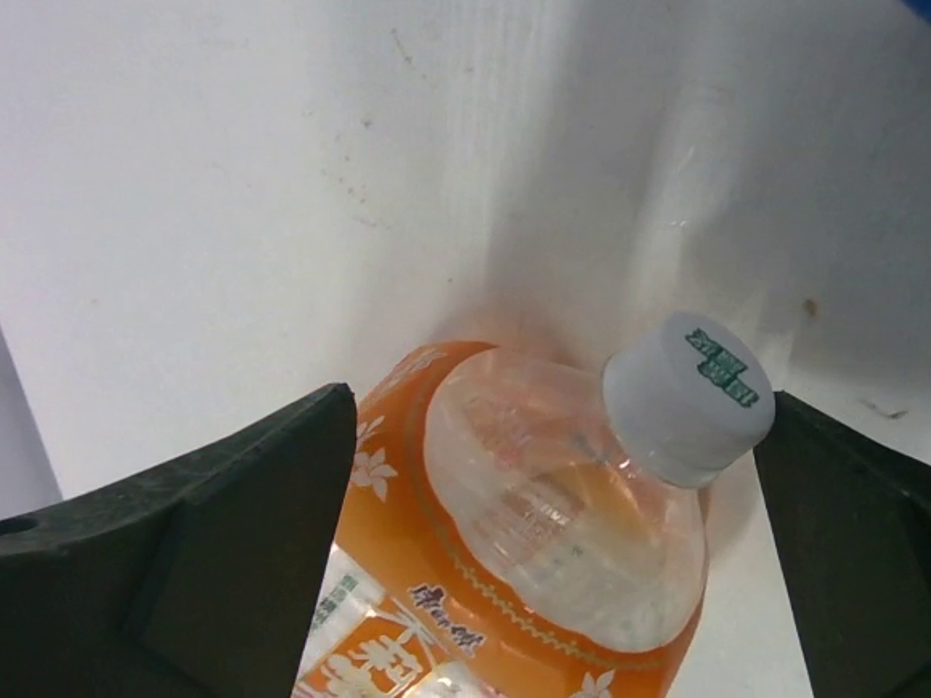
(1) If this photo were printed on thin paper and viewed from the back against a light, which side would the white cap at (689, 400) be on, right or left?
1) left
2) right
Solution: 1) left
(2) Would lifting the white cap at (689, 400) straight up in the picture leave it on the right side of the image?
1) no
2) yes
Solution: 2) yes
